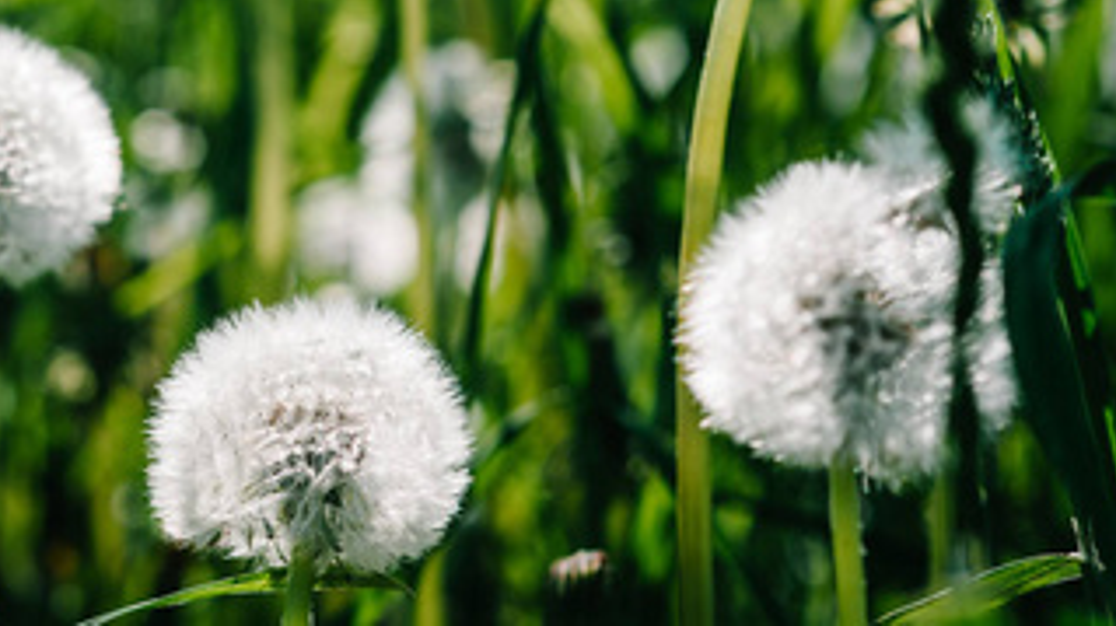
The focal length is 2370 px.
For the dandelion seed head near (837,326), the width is 4.2 centimetres.
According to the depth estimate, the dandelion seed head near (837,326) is 28.8 centimetres from the camera.
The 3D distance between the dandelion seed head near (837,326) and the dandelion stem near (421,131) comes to 15.5 centimetres.
